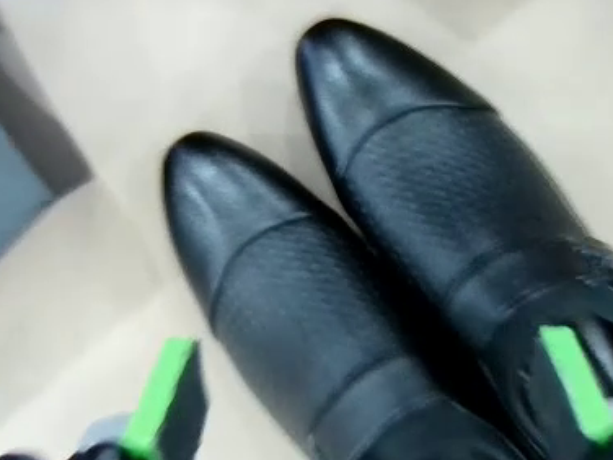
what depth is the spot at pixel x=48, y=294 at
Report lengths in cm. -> 31.1 centimeters.
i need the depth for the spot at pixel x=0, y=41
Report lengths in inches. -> 12.3 inches.
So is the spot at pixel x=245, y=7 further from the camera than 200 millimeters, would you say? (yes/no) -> Yes.
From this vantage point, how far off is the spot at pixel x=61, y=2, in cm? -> 30.9 centimeters.
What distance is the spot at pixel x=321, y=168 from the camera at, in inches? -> 11.5 inches.
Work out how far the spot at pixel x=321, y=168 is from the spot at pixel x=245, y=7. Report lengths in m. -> 0.096 meters.
